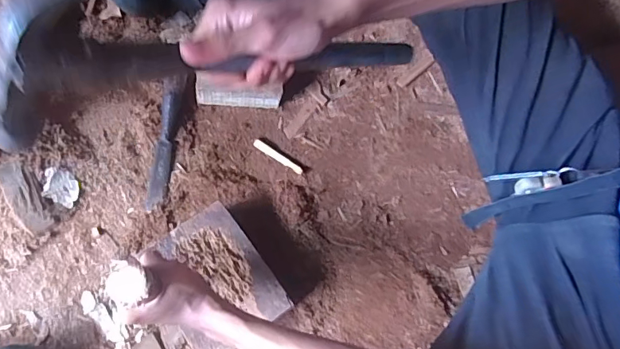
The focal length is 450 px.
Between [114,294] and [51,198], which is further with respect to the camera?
[51,198]

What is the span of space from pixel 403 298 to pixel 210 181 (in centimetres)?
32.3

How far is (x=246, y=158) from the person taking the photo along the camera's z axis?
2.331ft

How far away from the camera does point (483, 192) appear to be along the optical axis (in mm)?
710

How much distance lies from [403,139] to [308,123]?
0.496 ft

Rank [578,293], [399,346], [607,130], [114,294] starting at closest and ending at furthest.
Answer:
[114,294]
[578,293]
[607,130]
[399,346]

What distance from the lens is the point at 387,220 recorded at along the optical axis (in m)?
0.682

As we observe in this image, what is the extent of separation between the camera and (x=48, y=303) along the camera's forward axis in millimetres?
608

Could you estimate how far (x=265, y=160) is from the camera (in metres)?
0.713

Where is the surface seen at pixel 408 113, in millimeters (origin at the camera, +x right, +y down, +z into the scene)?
(155, -97, 747)

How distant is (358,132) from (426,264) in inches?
8.85

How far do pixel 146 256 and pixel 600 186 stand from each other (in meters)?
0.439

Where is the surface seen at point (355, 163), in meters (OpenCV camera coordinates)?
(0.069, -0.016, 0.717)

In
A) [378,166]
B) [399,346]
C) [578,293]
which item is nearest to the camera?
[578,293]

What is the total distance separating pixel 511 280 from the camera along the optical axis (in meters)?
0.462

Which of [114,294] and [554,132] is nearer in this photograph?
[114,294]

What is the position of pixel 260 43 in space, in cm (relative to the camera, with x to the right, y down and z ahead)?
(-3.5, -9.0, 31.0)

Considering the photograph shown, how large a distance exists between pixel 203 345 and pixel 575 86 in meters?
0.522

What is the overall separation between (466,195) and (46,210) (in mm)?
618

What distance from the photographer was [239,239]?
0.607 metres

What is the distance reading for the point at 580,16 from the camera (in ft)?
2.680

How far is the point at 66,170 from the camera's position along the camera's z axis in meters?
0.634

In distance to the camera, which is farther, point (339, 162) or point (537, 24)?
point (339, 162)
